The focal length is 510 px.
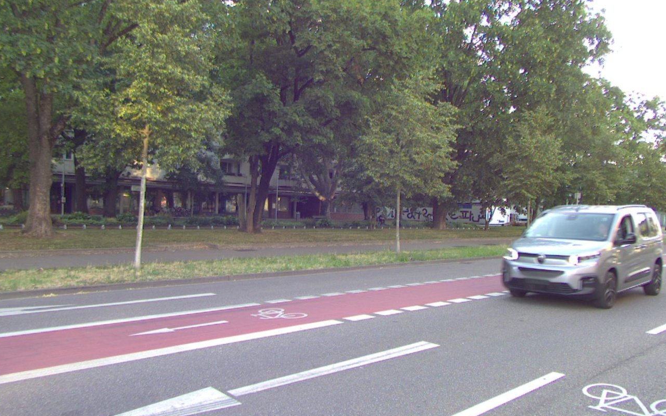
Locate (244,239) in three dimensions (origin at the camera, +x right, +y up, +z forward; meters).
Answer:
(-3.58, -1.21, 20.46)

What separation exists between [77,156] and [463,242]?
20.7 meters

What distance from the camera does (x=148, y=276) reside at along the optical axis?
11.0m

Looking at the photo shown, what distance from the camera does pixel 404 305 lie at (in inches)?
351

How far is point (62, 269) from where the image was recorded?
11.5 metres

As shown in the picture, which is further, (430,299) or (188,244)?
(188,244)

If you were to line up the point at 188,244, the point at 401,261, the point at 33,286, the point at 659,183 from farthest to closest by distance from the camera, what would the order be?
the point at 659,183 → the point at 188,244 → the point at 401,261 → the point at 33,286

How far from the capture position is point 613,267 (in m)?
9.70

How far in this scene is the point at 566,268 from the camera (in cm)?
933

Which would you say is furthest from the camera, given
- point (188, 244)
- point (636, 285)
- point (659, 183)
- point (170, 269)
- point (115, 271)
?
point (659, 183)

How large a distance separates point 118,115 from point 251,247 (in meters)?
9.13

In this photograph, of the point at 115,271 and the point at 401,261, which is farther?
the point at 401,261

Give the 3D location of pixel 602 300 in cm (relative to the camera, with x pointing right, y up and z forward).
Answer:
(470, -158, 952)

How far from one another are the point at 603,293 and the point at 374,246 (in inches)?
531

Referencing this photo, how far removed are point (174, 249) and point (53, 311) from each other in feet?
32.0

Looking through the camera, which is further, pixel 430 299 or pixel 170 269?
pixel 170 269

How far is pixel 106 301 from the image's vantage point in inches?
338

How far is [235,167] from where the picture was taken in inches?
2502

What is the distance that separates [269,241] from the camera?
68.8 feet

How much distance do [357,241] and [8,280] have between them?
53.7ft

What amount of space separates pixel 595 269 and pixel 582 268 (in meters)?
0.21

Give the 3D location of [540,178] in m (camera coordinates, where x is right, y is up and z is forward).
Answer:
(9.92, 1.37, 25.87)

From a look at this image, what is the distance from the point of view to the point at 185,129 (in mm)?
11411
